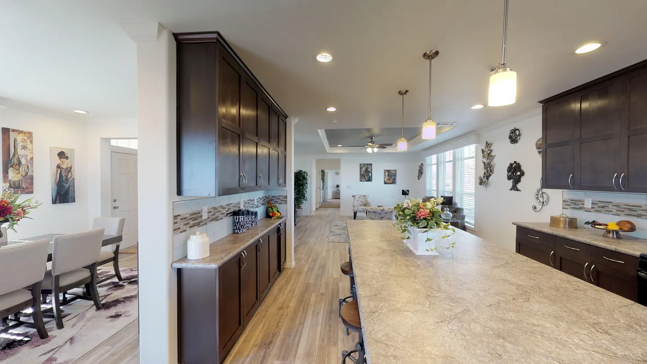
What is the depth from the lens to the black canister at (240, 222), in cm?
273.2
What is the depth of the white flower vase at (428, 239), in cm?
182.7
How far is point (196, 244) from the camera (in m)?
1.816
